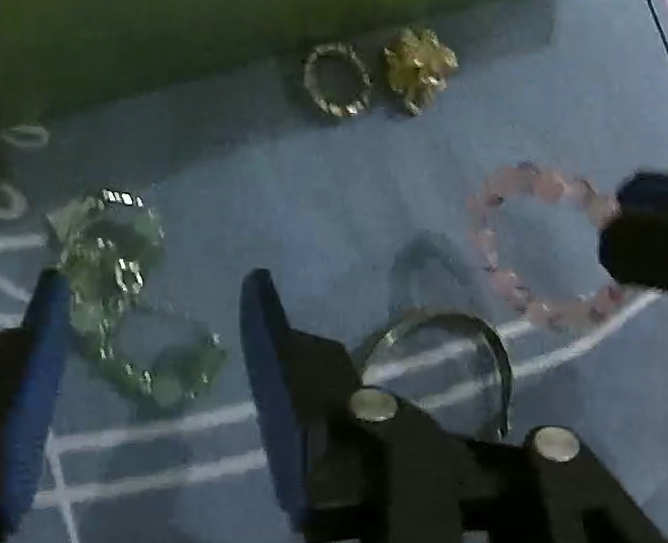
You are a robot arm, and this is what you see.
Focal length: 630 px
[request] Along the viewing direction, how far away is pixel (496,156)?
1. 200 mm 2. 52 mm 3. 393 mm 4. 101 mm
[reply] 1
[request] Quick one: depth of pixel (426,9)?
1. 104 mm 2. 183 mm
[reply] 2
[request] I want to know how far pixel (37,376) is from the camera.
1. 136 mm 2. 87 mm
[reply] 2
